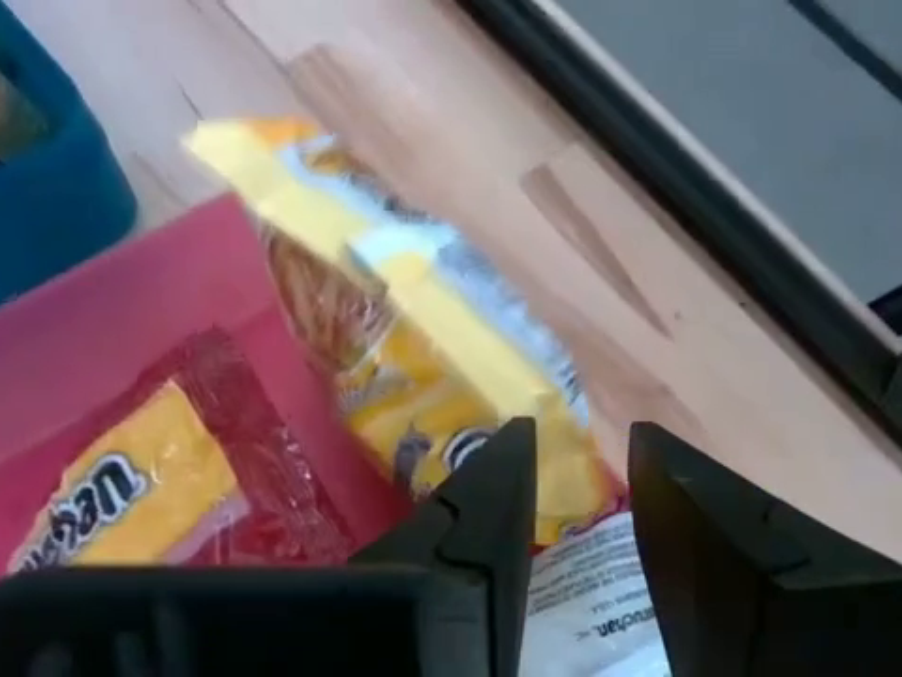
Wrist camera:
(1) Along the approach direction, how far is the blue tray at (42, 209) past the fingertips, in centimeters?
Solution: 11.6cm in the pointing direction.
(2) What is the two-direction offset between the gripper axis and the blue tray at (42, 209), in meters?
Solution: It's 0.179m left and 0.025m up.
